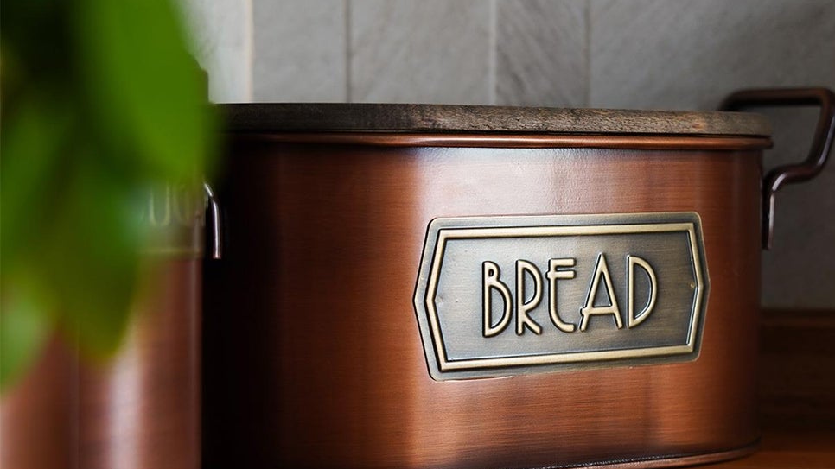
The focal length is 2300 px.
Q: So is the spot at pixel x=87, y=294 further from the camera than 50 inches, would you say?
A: No.
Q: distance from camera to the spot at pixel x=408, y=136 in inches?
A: Approx. 46.3 inches.
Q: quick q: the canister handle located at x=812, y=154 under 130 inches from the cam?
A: Yes.
